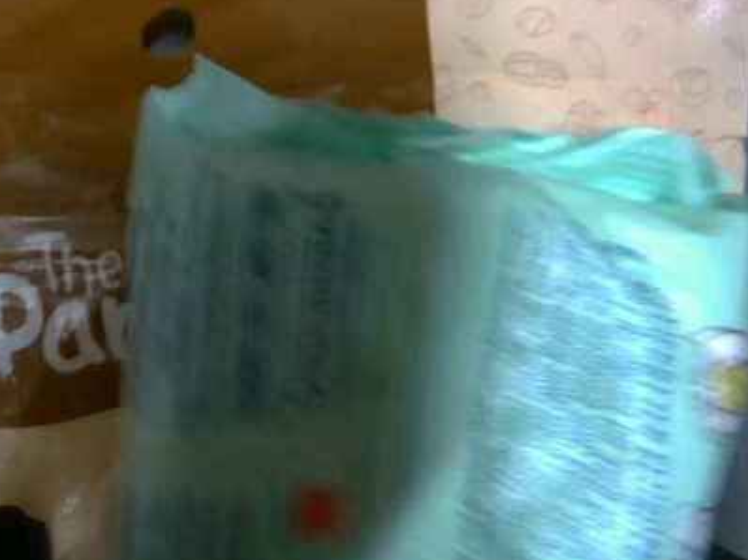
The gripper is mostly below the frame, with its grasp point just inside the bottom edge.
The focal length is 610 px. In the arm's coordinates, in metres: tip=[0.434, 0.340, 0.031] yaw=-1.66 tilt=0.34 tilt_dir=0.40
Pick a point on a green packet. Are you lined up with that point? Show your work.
Green packet: at (436, 373)
Spot straight below the gripper: (326, 542)
Error right in the image ≈ 0.016 m
Error up in the image ≈ 0.033 m
Image right, in the arm's axes = (cos(yaw), sin(yaw)) = (cos(-1.66), sin(-1.66)) = (-0.089, -0.996)
Image up, in the arm's axes = (-sin(yaw), cos(yaw)) = (0.996, -0.089)
Move = error right × image right + error up × image up = 0.016 × (-0.089, -0.996) + 0.033 × (0.996, -0.089) = (0.031, -0.019) m
Goal = tip + move = (0.434, 0.340) + (0.031, -0.019) = (0.465, 0.321) m
Distance to move = √(0.031² + (-0.019)²) = 0.036 m
Lined up (within 0.02 m)? 0.036 ≥ 0.02, so no
